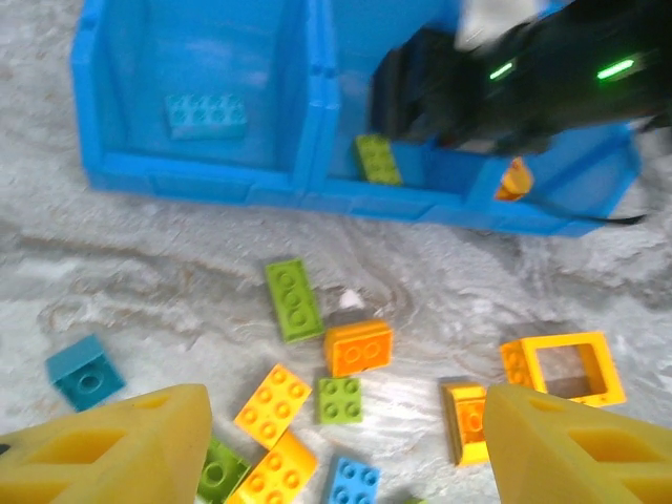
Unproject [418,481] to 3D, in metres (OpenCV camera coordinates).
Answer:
(0.059, 0.174, 0.312)

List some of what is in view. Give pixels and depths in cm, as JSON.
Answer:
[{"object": "teal brick", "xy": [207, 113], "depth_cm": 35.1}, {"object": "orange brick", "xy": [357, 349], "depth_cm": 30.9}, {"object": "long green brick", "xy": [292, 299], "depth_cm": 32.7}]

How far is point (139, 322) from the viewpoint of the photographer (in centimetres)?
29.3

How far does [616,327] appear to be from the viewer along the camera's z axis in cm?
43.6

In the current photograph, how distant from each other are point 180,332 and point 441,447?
222mm

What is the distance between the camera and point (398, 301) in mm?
366

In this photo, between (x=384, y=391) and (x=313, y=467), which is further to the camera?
(x=384, y=391)

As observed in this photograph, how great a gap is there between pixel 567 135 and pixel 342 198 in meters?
0.28

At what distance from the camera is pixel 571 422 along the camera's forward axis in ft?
0.23

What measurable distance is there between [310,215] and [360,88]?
0.17 meters

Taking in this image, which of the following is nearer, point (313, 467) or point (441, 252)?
point (313, 467)

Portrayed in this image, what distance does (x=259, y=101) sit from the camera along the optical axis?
398 millimetres

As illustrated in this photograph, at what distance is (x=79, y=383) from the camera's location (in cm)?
25.0

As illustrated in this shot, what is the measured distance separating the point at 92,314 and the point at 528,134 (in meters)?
0.30

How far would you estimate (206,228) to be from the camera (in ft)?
1.10

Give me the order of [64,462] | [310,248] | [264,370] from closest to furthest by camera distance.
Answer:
1. [64,462]
2. [264,370]
3. [310,248]

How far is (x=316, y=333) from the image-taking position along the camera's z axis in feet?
1.04

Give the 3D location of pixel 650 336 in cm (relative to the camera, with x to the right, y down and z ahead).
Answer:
(34.0, 9.2, 44.7)
